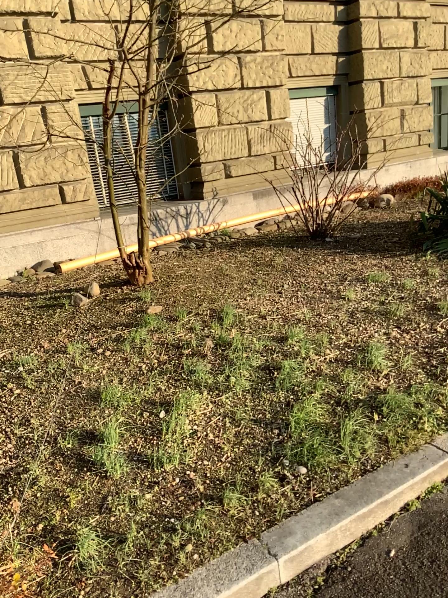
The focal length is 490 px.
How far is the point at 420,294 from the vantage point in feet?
13.4

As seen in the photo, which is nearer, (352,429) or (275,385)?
(352,429)

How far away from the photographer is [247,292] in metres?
4.45

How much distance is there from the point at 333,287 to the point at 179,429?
93.7 inches

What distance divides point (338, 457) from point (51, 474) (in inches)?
51.7

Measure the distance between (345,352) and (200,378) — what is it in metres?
0.95

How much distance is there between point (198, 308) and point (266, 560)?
2.50 metres

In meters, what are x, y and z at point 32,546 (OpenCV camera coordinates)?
(-0.72, 0.97, 1.88)

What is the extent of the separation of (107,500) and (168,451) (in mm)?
396

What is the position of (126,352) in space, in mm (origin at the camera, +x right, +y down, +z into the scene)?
(-667, 415, 3398)

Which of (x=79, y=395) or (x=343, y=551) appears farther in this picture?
(x=79, y=395)

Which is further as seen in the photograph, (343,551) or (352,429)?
(352,429)

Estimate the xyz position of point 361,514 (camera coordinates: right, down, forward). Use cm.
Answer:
(55, 87, 195)

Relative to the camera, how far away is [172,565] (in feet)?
5.80

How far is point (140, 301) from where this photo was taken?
4.37m

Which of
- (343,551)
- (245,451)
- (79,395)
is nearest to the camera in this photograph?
(343,551)

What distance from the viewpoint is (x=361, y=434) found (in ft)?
7.73

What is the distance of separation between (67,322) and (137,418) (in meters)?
1.73

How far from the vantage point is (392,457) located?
2238mm

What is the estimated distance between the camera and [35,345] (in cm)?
373

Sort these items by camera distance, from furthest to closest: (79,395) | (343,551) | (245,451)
(79,395)
(245,451)
(343,551)

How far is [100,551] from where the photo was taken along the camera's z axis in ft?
5.97

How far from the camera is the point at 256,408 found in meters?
2.69
